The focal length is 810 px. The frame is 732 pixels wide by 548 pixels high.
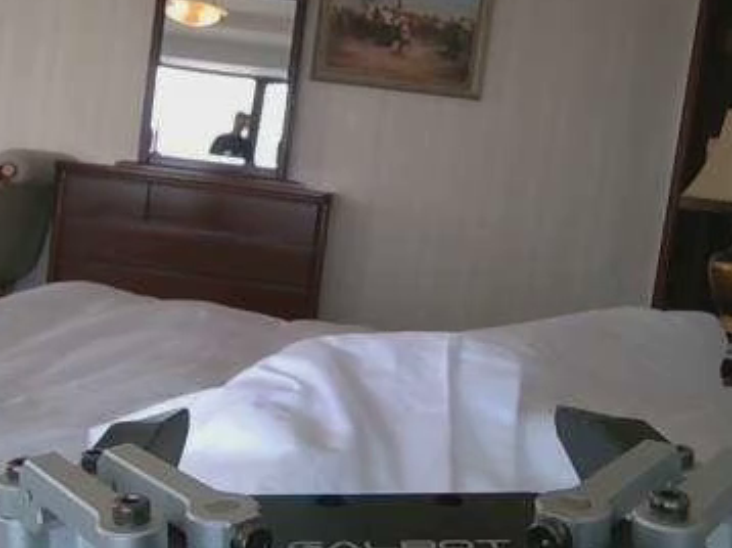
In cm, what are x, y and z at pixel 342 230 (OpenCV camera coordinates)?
(-11.1, -20.4, 367.3)

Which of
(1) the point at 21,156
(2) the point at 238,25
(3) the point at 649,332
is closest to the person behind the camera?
(3) the point at 649,332

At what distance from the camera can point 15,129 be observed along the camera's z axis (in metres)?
3.57

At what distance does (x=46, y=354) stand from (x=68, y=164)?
2137 millimetres

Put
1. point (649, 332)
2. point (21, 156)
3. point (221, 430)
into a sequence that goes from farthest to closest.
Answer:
point (21, 156) > point (649, 332) > point (221, 430)

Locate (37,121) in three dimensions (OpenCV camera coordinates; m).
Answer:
(-1.492, -0.693, 3.572)

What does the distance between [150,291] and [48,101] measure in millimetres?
1083

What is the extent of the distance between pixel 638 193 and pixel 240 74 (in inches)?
73.55

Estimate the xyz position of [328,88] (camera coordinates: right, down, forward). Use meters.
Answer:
(-0.173, -0.834, 3.592)

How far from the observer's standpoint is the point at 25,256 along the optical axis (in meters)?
3.32

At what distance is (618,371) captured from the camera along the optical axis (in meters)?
0.99

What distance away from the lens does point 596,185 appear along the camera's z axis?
367.3 cm

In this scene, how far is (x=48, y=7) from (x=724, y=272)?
2.96 metres

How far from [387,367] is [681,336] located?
0.87 meters

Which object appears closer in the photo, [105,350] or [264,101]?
[105,350]

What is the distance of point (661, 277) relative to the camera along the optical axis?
11.900 ft

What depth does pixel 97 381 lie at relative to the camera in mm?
1137

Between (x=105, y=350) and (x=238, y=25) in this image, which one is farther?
(x=238, y=25)

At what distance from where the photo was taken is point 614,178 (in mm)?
3672

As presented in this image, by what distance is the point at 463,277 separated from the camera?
371.0 cm

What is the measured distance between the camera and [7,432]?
923mm

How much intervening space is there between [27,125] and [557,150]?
7.867ft
